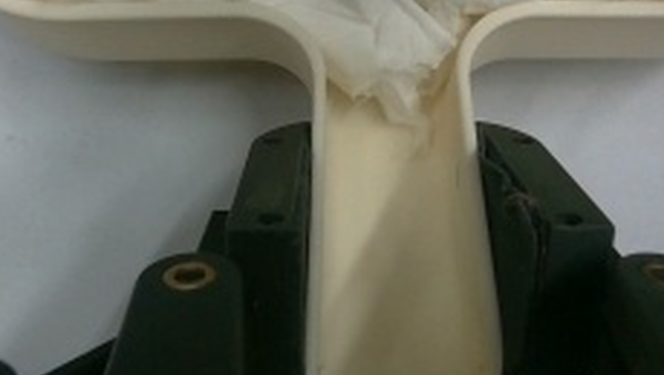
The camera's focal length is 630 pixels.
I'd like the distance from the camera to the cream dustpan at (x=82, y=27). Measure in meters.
Around 0.098 meters

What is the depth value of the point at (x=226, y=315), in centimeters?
Around 6.2 centimeters

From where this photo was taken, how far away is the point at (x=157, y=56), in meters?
Around 0.110 meters

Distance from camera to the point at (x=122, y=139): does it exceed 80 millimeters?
Yep

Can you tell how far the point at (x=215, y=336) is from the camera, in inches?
Around 2.4 inches

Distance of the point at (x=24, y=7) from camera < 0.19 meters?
Yep

